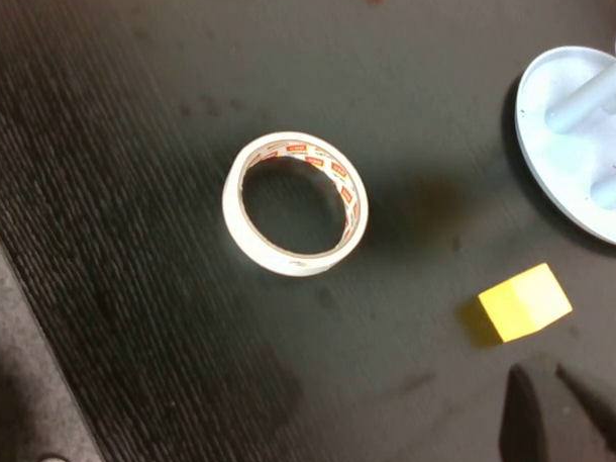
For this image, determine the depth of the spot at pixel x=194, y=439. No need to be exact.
approx. 311 mm

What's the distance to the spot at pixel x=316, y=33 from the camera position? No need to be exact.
approx. 435 mm

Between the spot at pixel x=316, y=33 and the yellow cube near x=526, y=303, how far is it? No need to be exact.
approx. 231 mm

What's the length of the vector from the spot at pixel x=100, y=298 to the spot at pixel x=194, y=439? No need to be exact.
approx. 87 mm

